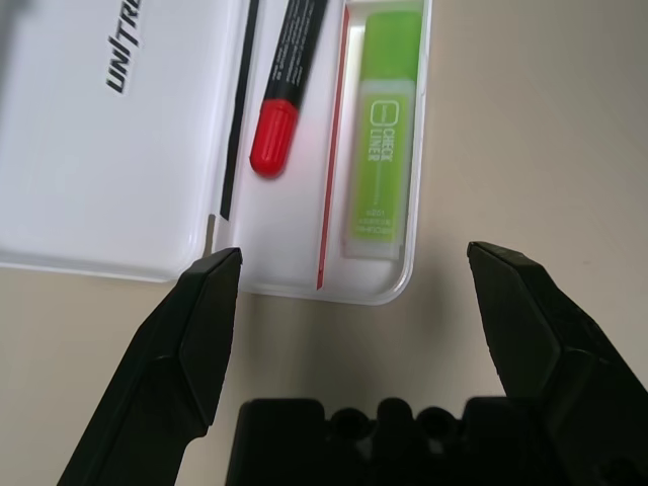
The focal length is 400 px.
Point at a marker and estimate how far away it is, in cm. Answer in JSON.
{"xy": [296, 50], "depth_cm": 17.9}
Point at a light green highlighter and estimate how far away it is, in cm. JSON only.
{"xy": [392, 32], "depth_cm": 17.6}
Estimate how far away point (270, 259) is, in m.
0.18
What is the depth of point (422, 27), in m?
0.18
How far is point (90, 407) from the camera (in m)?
0.18
